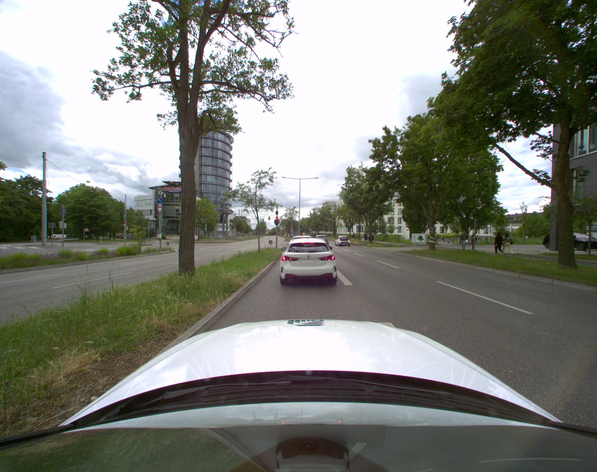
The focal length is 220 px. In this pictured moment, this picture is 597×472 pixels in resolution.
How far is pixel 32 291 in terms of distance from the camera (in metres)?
6.50

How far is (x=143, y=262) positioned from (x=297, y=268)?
12645 millimetres

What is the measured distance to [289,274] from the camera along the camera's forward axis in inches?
260

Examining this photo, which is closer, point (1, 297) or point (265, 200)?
point (1, 297)

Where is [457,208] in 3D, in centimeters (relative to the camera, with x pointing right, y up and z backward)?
(2367, 396, -3410)

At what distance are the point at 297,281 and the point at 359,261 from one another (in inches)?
289

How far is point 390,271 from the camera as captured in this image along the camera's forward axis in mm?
9355

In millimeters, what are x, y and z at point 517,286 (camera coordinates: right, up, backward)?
(6181, -1476, -6437)

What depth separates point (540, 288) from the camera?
611 centimetres

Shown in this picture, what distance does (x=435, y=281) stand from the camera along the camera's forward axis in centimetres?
724

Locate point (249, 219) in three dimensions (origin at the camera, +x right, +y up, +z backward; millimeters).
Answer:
(-13755, 3973, -58136)

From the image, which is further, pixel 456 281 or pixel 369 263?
pixel 369 263

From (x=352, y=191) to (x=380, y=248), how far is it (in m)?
10.9

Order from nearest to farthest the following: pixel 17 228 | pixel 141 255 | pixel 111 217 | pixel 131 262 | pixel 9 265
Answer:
pixel 9 265, pixel 131 262, pixel 141 255, pixel 111 217, pixel 17 228

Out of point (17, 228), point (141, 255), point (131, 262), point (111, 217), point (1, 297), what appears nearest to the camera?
point (1, 297)

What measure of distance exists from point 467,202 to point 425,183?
56.0ft

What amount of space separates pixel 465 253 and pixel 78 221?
67.6m

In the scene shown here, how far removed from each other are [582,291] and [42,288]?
1543cm

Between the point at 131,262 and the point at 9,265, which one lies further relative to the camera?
the point at 131,262

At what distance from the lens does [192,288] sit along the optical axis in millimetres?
5369

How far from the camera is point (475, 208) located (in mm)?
29878

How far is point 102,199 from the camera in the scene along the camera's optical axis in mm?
50035

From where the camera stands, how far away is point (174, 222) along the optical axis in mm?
71981
